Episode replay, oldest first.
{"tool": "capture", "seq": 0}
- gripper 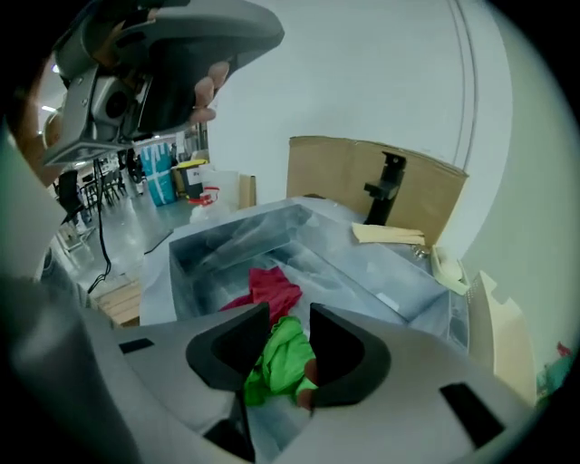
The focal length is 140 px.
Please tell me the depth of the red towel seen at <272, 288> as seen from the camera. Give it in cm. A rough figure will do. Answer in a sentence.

The camera is separated from the red towel seen at <272, 288> by 27 centimetres.

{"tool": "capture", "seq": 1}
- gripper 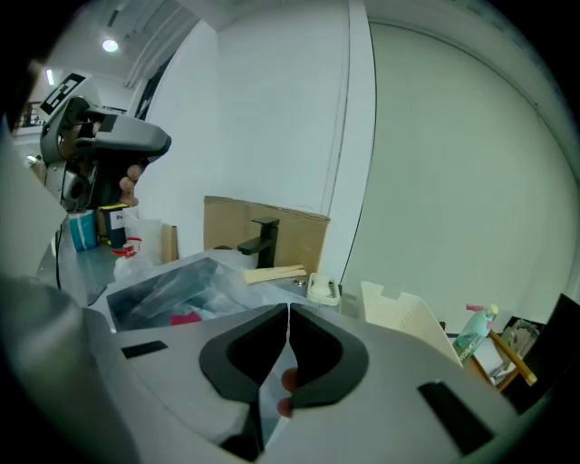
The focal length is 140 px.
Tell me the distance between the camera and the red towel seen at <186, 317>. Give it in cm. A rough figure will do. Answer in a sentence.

From where the picture was taken, the red towel seen at <186, 317> is about 29 centimetres away.

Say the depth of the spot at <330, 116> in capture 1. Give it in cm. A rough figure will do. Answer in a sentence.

The spot at <330, 116> in capture 1 has a depth from the camera of 39 centimetres.

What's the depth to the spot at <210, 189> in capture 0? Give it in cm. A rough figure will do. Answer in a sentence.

The spot at <210, 189> in capture 0 sits 72 centimetres from the camera.

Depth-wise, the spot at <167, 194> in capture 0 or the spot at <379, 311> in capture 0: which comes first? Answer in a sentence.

The nearer to the camera, of the spot at <167, 194> in capture 0 and the spot at <379, 311> in capture 0, is the spot at <379, 311> in capture 0.

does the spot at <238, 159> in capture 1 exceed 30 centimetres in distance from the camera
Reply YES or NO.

YES.

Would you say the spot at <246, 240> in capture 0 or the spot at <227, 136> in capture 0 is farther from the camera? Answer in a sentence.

For the spot at <246, 240> in capture 0 versus the spot at <227, 136> in capture 0, the deeper object is the spot at <227, 136> in capture 0.

